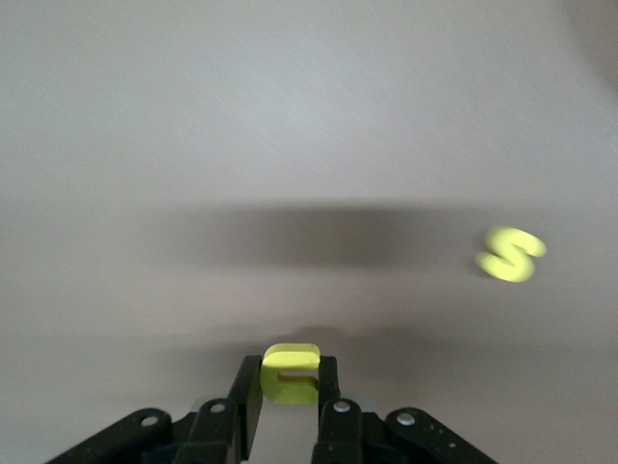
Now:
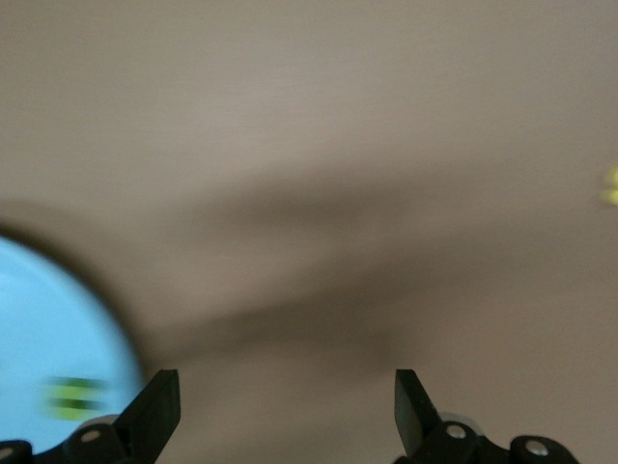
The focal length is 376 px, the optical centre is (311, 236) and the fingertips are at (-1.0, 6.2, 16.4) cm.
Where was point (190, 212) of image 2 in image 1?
out of view
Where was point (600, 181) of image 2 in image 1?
[480, 240]
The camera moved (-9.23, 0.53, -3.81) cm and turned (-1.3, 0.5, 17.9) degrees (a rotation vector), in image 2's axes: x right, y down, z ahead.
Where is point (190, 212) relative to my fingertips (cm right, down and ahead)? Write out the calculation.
Same point in image 1: out of view, so can't triangulate
Depth ≈ 20.8 cm
Right of the camera = (x - centre x) · depth / focal length = (190 - 311) · 20.8 / 376 = -6.7 cm
Down from the camera = (y - centre y) · depth / focal length = (212 - 236) · 20.8 / 376 = -1.3 cm
From the fingertips = (right, down, depth) - fingertips = (-6.7, -1.3, 20.8) - (-1.0, 6.2, 16.4) = (-5.7, -7.5, 4.4) cm
If I closed now, would that point be between the fingertips? no
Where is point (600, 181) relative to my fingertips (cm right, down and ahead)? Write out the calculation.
Same point in image 1: (480, 240)
Lens distortion: small
Without the rotation = (480, 240) rotated by (1.3, -0.5, -17.9) degrees = (468, 180)
Disparity in x = 468 - 600 = -132 px
Pixels from centre = 468 - 311 = 157 px
Depth = (focal length · move right - pixels from centre · move ahead) / disparity = (376 · (-9.23) - 157 · (-3.81)) / (-132) = (-3470.48 - (-598.17)) / (-132) = -2872.31 / (-132) = 21.8 cm
Right of the camera ≈ 17.0 cm
Down from the camera ≈ -3.2 cm
From the fingertips = (right, down, depth) - fingertips = (17.0, -3.2, 21.8) - (-1.0, 6.2, 16.4) = (18.0, -9.4, 5.4) cm
If I closed now, would that point be between the fingertips? no
